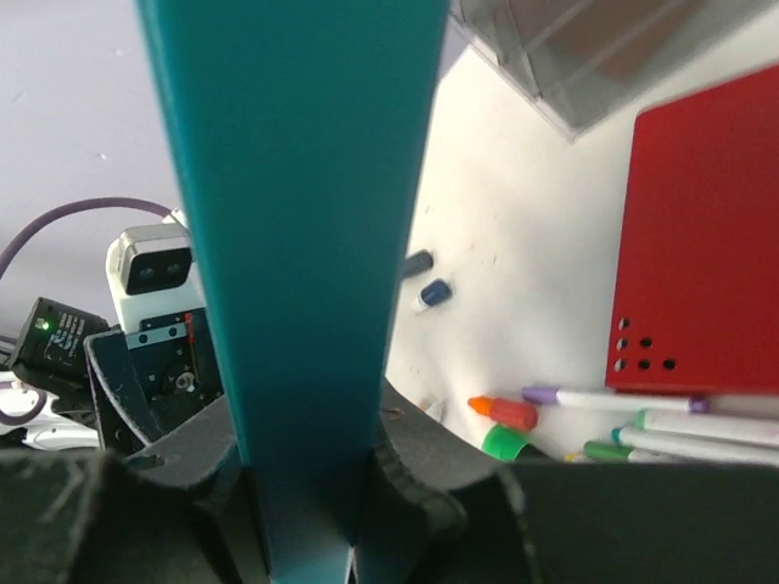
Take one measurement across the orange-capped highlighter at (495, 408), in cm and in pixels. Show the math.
True span ≈ 5.8 cm
Opposite edges: (468, 400), (537, 420)
Apparent span = √((537 − 468)² + (420 − 400)²) = 72 px
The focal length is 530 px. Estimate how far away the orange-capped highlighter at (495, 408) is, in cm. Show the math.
Distance from the camera = focal length × true span / apparent span = 530 × 5.8 / 72 = 42.7 cm
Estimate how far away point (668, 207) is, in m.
0.366
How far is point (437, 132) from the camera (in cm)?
64.6
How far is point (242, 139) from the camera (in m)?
0.044
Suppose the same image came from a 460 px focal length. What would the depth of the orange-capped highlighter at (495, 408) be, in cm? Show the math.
Distance from the camera = focal length × true span / apparent span = 460 × 5.8 / 72 = 37.1 cm
